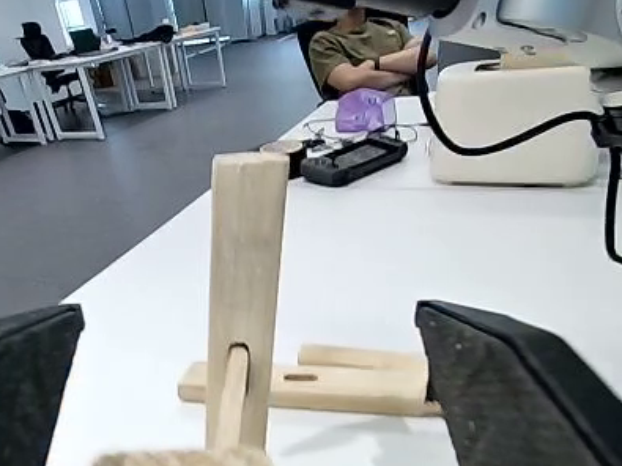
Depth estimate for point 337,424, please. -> approx. 32.1 cm
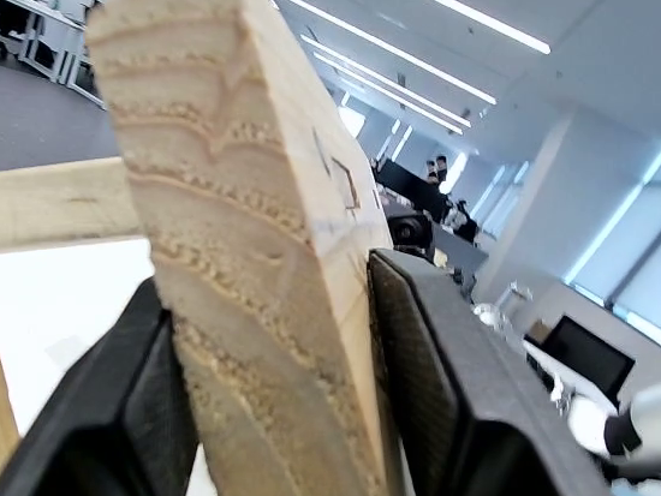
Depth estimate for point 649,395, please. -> approx. 31.3 cm
